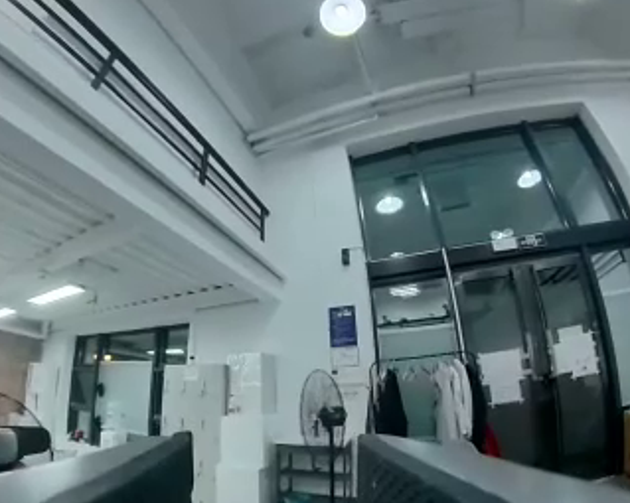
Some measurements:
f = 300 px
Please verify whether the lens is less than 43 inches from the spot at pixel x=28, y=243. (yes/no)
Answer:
no
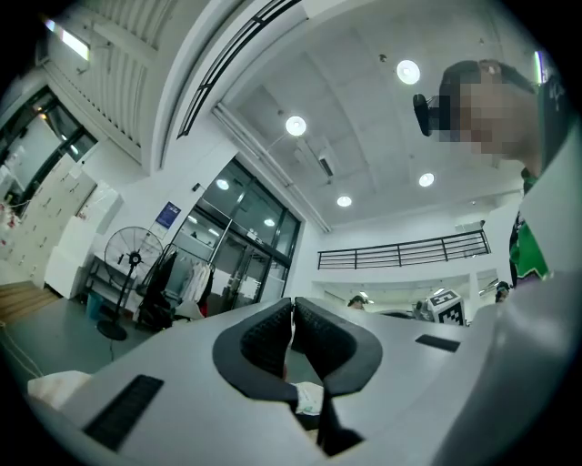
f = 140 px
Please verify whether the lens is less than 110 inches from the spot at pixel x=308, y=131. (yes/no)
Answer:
no
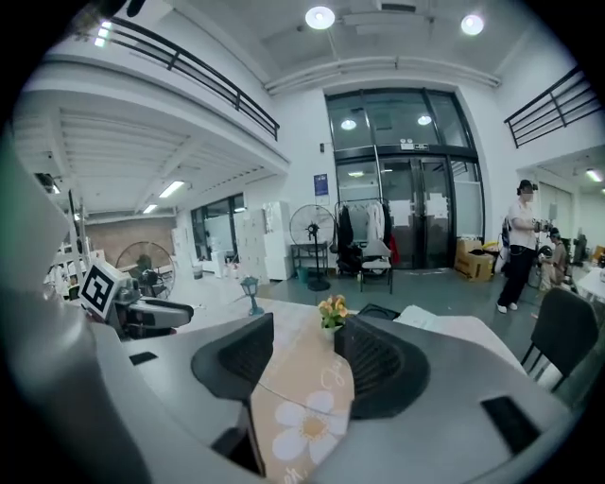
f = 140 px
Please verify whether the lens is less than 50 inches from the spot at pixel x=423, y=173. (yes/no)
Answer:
no
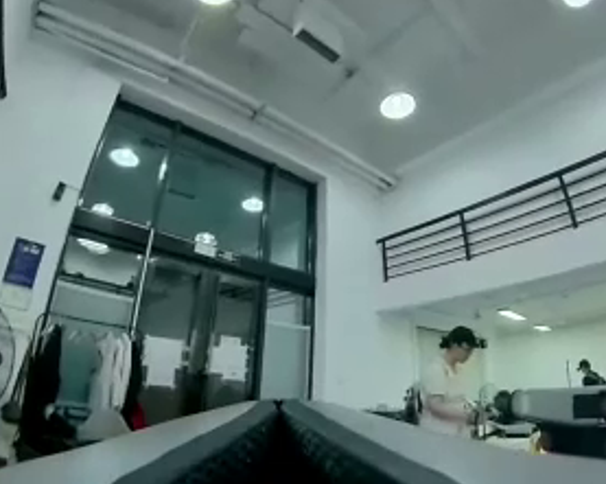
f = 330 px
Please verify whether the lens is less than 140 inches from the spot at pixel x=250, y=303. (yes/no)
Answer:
no
